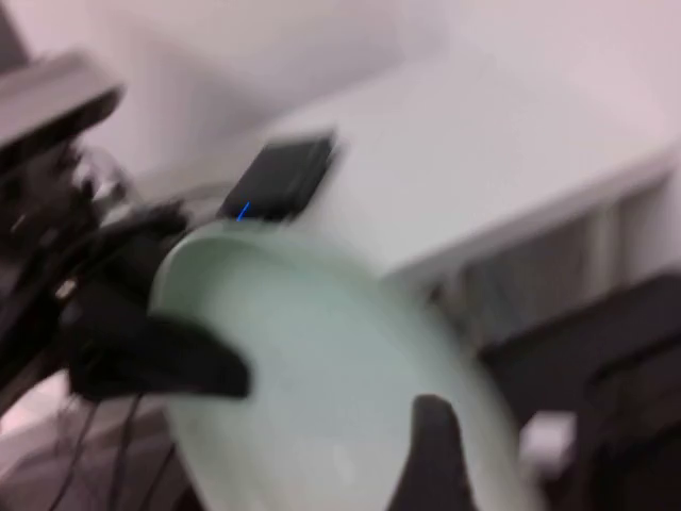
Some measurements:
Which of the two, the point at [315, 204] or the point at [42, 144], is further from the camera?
The point at [315, 204].
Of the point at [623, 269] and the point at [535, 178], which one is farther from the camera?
The point at [623, 269].
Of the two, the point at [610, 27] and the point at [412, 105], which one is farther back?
The point at [412, 105].
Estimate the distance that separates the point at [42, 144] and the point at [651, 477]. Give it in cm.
About 51 cm.
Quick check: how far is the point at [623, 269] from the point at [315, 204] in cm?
About 48 cm.
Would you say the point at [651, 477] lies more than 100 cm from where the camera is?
No.
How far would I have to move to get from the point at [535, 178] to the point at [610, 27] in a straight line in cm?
About 20 cm.
